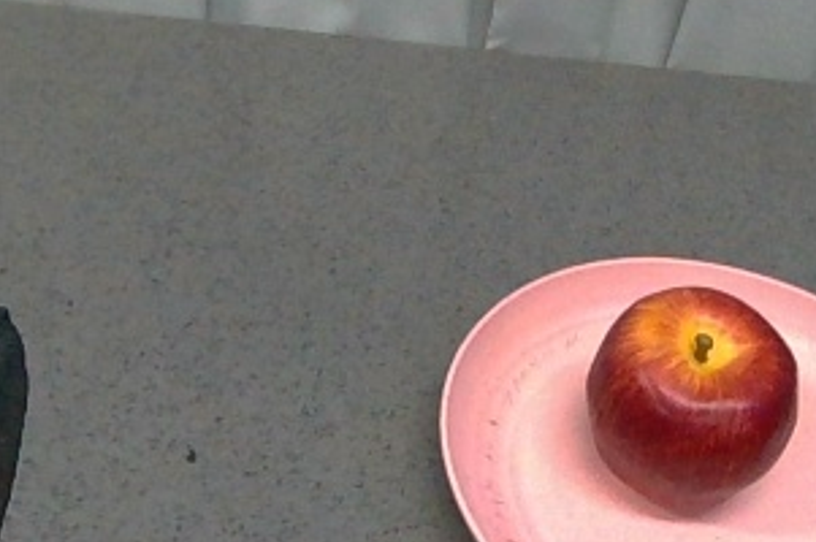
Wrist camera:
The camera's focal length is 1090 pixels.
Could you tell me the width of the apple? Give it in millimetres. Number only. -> 73
